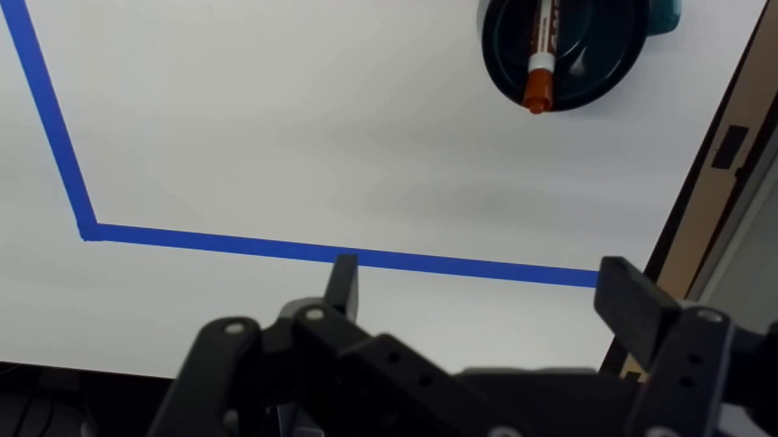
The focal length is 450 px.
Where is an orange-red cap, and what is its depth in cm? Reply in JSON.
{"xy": [538, 98], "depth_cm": 28.7}
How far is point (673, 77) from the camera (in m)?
0.37
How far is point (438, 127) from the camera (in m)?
0.41
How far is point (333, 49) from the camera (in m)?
0.39
